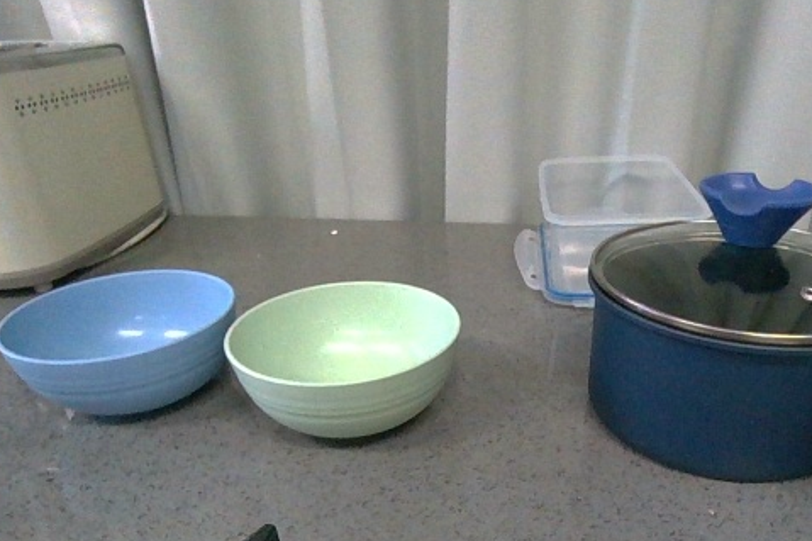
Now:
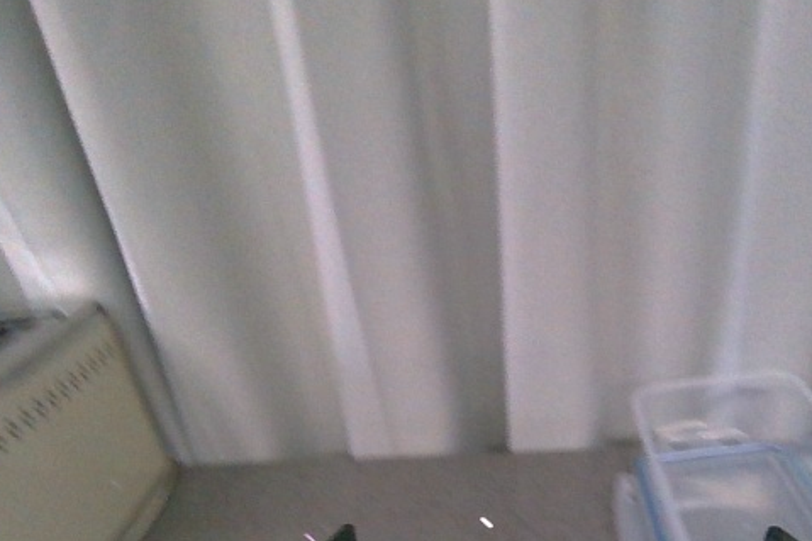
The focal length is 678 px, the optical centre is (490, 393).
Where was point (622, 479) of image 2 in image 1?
[526, 231]
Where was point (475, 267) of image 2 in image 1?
[428, 52]
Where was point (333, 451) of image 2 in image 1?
[300, 213]
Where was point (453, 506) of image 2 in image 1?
[392, 242]
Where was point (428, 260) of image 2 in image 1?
[390, 36]
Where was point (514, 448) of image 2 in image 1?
[447, 219]
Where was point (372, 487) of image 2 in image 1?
[329, 230]
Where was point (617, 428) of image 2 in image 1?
[532, 210]
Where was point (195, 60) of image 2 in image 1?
out of view
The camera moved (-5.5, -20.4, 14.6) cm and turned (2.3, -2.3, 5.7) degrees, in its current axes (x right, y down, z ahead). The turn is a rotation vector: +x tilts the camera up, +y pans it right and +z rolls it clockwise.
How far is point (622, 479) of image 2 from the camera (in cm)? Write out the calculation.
Same point in image 1: (526, 231)
Lens distortion: small
Without the rotation = (526, 231) rotated by (-2.3, 2.3, -5.7) degrees = (538, 255)
Shift in y = 255 - 479 = -224 px
Pixels from centre = 255 - 393 = -138 px
Depth = (focal length * move down - pixels from centre * move ahead) / shift = (678 * (-20.4) - (-138) * 14.6) / (-224) = (-13831.2 - (-2014.8)) / (-224) = -11816.4 / (-224) = 52.8 cm
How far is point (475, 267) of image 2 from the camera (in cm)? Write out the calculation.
Same point in image 1: (428, 52)
Lens distortion: small
Without the rotation = (428, 52) rotated by (-2.3, 2.3, -5.7) degrees = (425, 93)
Shift in y = 93 - 267 = -174 px
Pixels from centre = 93 - 393 = -300 px
Depth = (focal length * move down - pixels from centre * move ahead) / shift = (678 * (-20.4) - (-300) * 14.6) / (-174) = (-13831.2 - (-4380)) / (-174) = -9451.2 / (-174) = 54.3 cm
